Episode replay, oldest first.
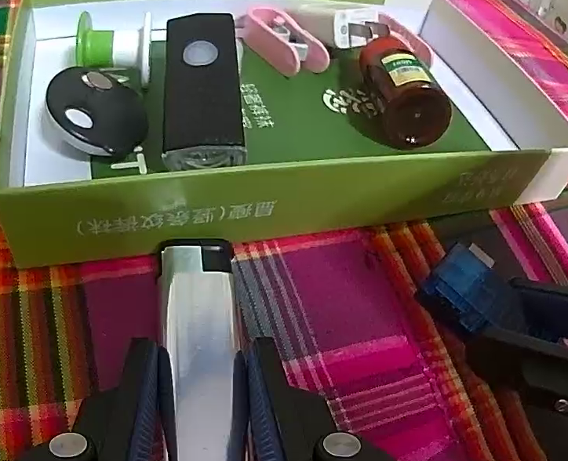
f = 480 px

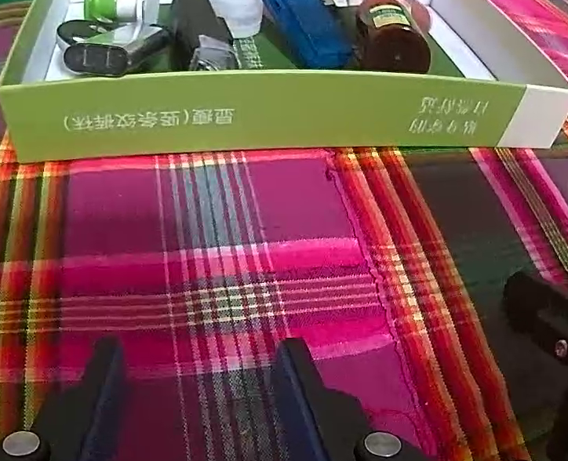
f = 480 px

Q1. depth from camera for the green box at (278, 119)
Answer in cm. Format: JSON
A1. {"value_cm": 16.8}

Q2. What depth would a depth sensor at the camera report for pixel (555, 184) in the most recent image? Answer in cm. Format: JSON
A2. {"value_cm": 19.7}

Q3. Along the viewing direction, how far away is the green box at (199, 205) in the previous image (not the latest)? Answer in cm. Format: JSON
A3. {"value_cm": 13.5}

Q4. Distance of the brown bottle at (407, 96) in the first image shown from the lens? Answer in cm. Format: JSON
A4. {"value_cm": 18.4}

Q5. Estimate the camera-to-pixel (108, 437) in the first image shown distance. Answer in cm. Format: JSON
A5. {"value_cm": 7.8}

